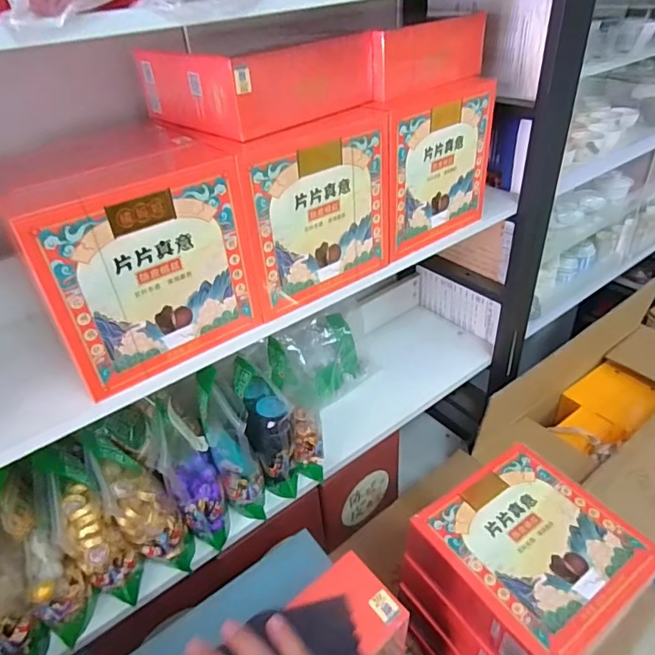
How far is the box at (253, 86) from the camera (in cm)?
61.1
